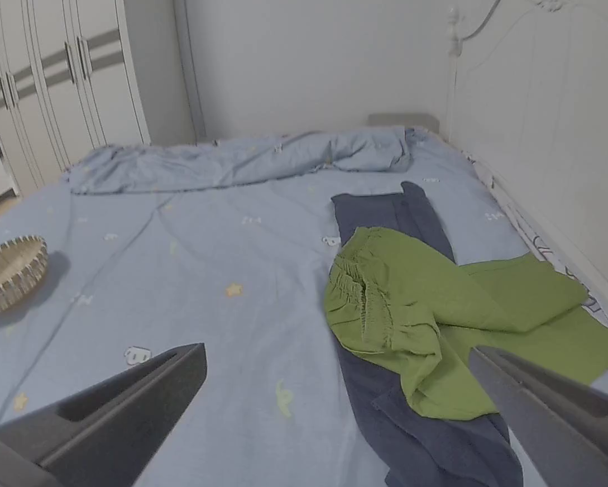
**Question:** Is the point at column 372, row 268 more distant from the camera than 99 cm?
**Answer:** No.

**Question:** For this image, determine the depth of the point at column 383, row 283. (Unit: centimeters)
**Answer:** Approx. 43.9 cm.

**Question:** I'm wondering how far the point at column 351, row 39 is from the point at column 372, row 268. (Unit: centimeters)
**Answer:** Approx. 154.7 cm.

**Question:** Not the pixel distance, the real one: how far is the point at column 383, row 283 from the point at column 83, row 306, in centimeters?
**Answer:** Approx. 56.3 cm.

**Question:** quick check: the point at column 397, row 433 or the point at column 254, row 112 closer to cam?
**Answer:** The point at column 397, row 433.

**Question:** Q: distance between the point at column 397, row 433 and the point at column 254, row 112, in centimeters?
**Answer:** Approx. 186.6 cm.

